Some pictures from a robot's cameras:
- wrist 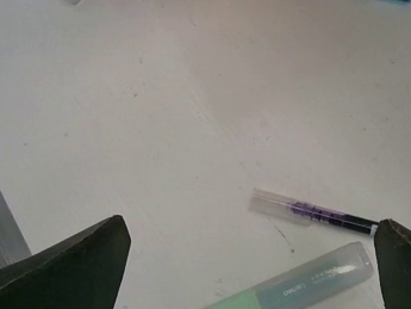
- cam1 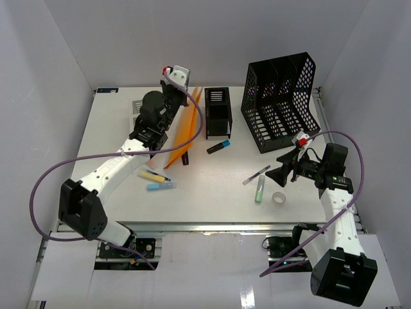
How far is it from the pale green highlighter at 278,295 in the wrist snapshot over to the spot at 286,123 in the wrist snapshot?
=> ~0.126 m
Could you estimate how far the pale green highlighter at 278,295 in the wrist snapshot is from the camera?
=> ~0.278 m
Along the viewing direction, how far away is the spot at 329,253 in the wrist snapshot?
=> ~0.284 m
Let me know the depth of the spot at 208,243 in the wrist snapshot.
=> ~0.322 m
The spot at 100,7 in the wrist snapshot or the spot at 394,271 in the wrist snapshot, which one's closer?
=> the spot at 394,271 in the wrist snapshot
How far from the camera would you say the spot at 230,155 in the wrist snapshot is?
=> ~0.344 m
